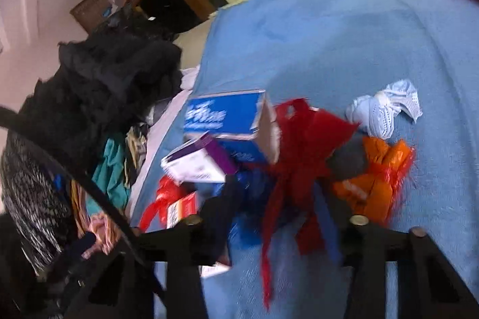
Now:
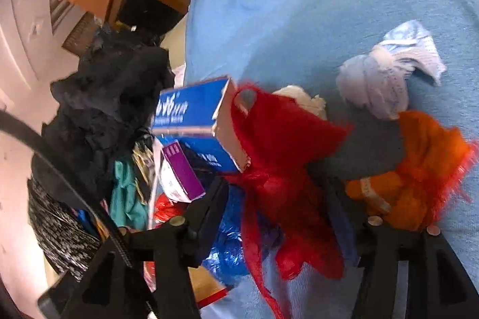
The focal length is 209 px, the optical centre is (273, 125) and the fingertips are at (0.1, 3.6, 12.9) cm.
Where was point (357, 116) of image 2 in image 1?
[359, 135]
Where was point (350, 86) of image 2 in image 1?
[357, 114]
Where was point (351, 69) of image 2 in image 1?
[360, 103]
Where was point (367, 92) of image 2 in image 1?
[368, 120]
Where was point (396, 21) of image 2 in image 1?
[396, 77]
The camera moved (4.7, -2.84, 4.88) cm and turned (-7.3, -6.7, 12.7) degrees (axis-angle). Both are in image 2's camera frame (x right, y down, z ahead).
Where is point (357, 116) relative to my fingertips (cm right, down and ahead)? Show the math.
Match in image 1: (359, 135)
Lens distortion: small
Corrected for the turn = (359, 135) rotated by (7.3, 6.7, -12.7) degrees = (387, 85)
Disparity in y = 85 - 116 = -31 px
Pixels from centre = 85 - 125 = -40 px
Depth = (focal length * move down - pixels from centre * move ahead) / disparity = (209 * (-2.84) - (-40) * 4.88) / (-31) = (-593.56 - (-195.2)) / (-31) = -398.36 / (-31) = 12.9 cm
Right of the camera ~ 5.5 cm
Down from the camera ~ -0.6 cm
From the fingertips = (right, down, depth) - fingertips = (5.5, -0.6, 12.9) - (0.1, 3.6, 12.9) = (5.4, -4.2, 0.0) cm
Is that point where the fingertips would close? no
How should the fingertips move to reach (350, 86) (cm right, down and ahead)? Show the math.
Match in image 1: (357, 114)
Lens distortion: too large to triangulate
Estimated depth ~ 11.7 cm
Right of the camera ~ 4.6 cm
Down from the camera ~ -2.3 cm
From the fingertips = (right, down, depth) - fingertips = (4.6, -2.3, 11.7) - (0.1, 3.6, 12.9) = (4.5, -5.9, -1.2) cm
Is that point where the fingertips would close? no
